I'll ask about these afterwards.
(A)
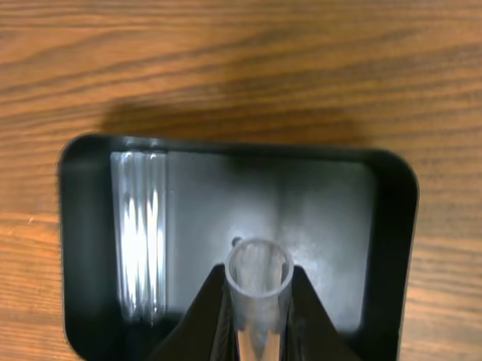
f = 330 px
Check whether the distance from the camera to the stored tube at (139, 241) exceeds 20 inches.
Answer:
No.
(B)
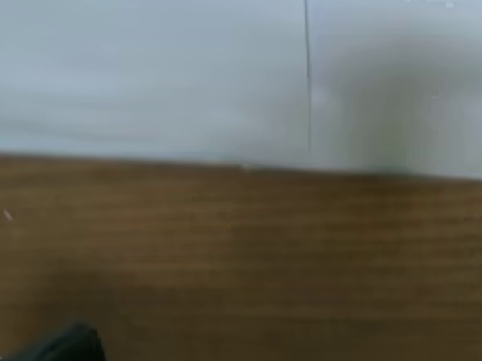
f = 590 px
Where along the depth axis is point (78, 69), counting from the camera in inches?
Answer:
11.4
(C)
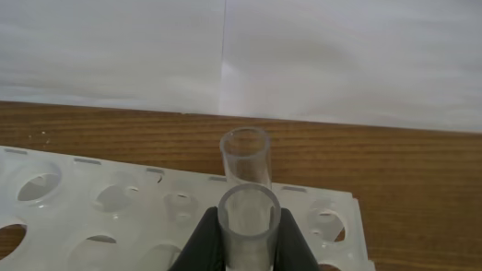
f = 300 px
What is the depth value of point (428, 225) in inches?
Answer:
9.3
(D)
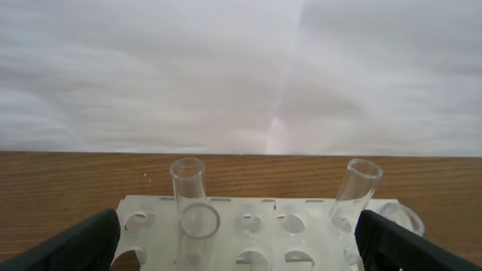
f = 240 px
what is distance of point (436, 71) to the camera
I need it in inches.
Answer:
11.0
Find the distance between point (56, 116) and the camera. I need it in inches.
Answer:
11.0
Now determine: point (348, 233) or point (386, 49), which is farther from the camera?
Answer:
point (386, 49)
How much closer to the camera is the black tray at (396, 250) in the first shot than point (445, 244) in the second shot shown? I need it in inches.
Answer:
4.2
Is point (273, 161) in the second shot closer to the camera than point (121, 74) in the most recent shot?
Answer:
No.
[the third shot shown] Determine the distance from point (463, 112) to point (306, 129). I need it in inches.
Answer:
6.4
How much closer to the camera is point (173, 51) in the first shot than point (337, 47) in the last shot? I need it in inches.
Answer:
1.8
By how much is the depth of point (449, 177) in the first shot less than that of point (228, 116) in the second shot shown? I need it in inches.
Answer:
4.2
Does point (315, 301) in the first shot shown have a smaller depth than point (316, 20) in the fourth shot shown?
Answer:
Yes.
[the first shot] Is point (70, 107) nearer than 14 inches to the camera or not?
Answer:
Yes.
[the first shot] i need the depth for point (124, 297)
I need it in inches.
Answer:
8.9
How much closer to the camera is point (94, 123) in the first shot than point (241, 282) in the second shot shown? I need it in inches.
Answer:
2.3
